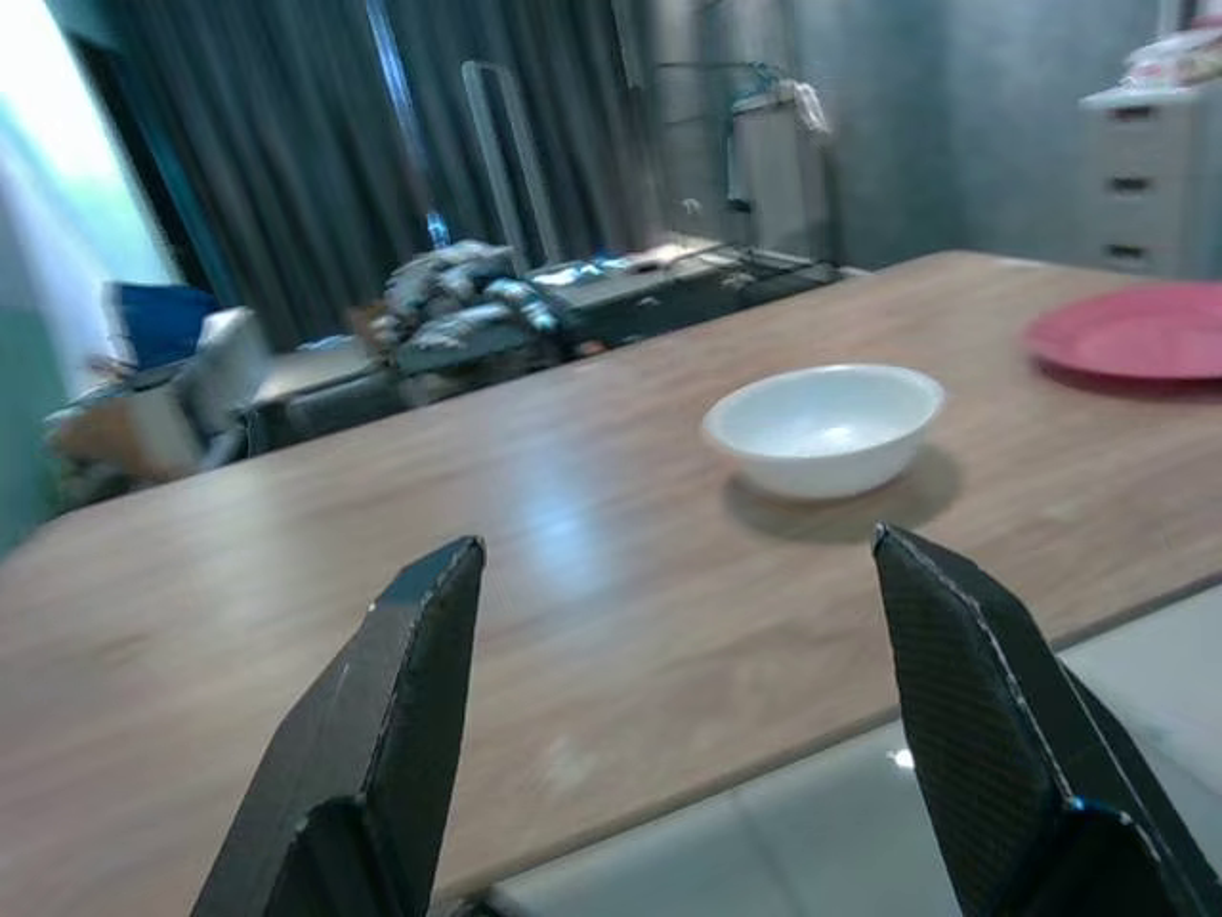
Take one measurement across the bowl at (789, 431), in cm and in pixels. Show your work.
Physical size: about 12.9 cm
Edges: (705, 431), (925, 431)
Size in the image = 925 - 705 = 220 px
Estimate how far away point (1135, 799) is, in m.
0.064
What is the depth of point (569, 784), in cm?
30.0
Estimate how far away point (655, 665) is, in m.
0.357
